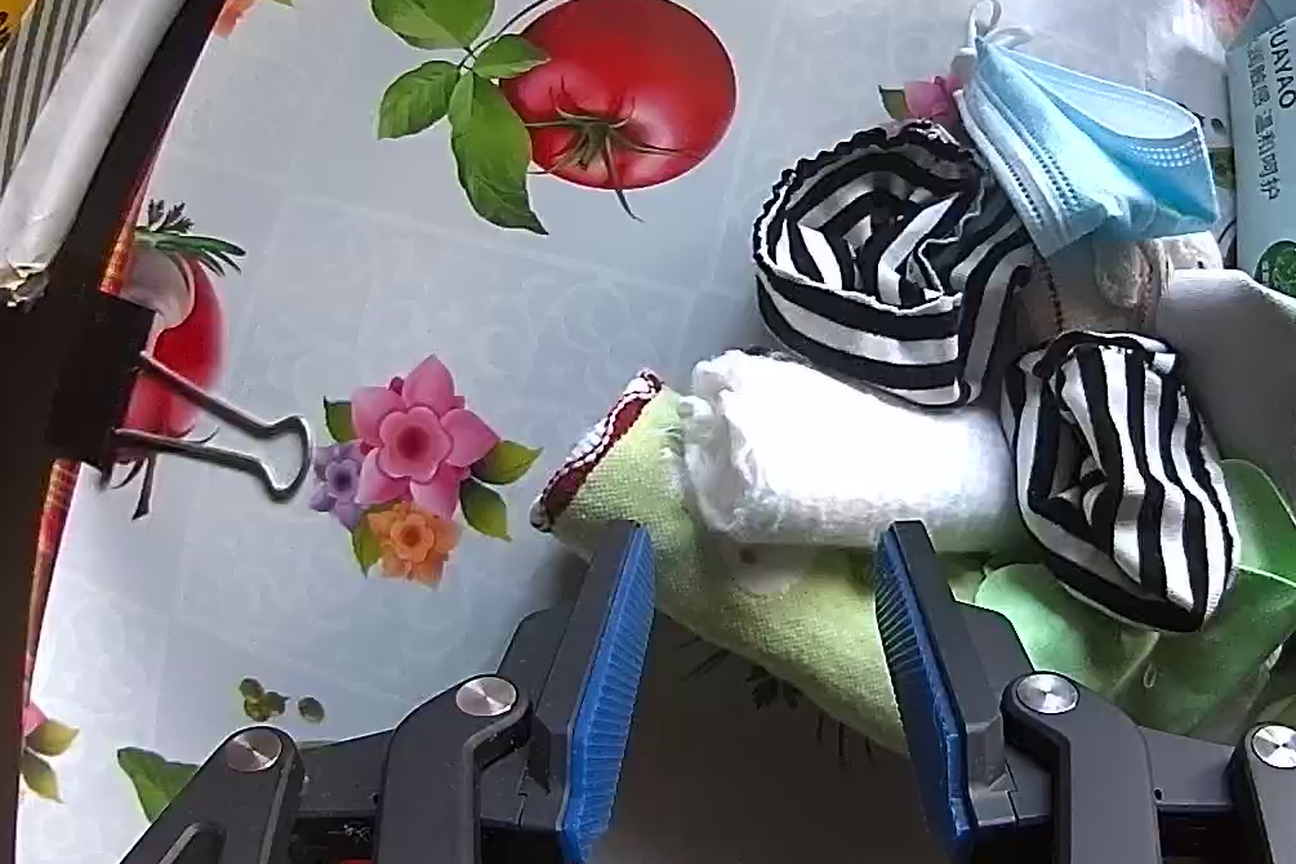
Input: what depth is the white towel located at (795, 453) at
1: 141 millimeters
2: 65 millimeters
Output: 1: 141 millimeters
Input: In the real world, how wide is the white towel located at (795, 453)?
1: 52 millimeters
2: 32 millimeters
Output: 2: 32 millimeters
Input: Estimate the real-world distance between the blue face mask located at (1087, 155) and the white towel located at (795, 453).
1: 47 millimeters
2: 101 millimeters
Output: 2: 101 millimeters
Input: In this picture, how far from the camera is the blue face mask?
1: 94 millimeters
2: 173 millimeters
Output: 2: 173 millimeters
